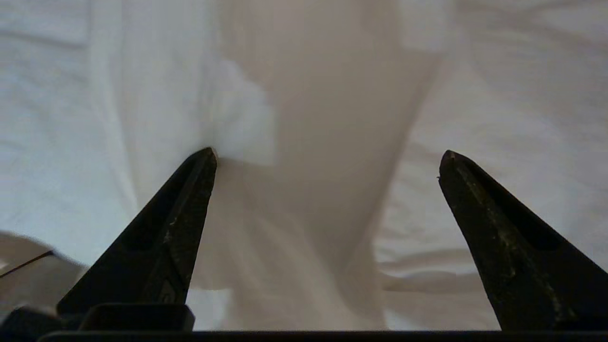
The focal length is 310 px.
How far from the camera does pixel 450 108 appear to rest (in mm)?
275

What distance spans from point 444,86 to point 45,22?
378mm

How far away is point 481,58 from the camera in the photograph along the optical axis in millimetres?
281

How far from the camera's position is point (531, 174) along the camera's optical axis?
10.49 inches

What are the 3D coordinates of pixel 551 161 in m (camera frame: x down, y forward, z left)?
(-0.008, 0.268, -0.216)

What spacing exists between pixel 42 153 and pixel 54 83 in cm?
6.5

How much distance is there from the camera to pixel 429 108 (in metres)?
0.277

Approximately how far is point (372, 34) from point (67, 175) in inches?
11.78

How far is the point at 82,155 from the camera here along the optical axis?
270 millimetres

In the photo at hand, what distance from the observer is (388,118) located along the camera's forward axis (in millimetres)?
276

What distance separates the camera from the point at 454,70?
0.912 ft

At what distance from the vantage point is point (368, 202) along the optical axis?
26.9 cm

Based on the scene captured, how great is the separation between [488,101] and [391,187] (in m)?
0.116

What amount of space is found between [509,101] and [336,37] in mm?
165

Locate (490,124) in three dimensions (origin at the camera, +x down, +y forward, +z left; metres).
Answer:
(-0.041, 0.270, -0.163)

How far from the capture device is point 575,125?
275 mm

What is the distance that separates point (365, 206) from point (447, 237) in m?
0.075

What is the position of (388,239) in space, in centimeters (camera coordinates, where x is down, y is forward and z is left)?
(5.9, 26.4, -7.1)
